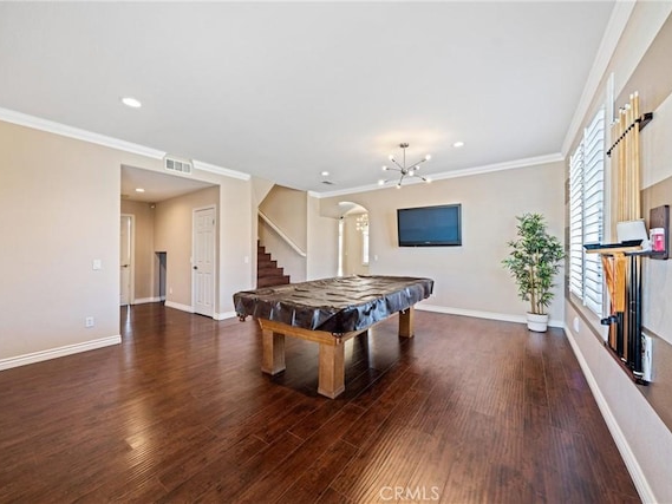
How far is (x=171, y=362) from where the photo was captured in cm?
318

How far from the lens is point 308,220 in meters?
7.04

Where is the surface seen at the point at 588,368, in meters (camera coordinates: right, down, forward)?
(2.37, 1.10, 2.70)

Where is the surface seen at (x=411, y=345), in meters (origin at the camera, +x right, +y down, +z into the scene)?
(1.00, 1.23, 3.79)

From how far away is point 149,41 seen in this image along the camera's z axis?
2.00m

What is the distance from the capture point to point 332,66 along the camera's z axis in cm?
228

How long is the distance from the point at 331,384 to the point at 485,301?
152 inches

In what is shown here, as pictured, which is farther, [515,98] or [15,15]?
[515,98]

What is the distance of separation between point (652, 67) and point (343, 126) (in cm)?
255

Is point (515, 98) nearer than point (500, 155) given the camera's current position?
Yes

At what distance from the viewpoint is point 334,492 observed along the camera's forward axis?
149 cm

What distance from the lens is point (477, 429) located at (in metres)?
2.03

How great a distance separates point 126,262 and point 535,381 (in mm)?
7743

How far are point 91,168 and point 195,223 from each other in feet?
7.29

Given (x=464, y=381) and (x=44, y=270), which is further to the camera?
(x=44, y=270)

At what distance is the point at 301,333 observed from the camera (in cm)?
266

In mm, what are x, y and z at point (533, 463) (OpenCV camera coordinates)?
(1163, 1247, 1695)

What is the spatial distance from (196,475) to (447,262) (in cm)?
507

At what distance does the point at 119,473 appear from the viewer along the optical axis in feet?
5.30

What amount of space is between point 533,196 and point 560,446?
4013 millimetres

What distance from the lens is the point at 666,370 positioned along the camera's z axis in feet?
4.10

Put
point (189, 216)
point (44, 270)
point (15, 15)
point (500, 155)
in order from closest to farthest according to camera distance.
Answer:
point (15, 15)
point (44, 270)
point (500, 155)
point (189, 216)

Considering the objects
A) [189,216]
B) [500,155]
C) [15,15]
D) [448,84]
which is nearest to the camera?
[15,15]
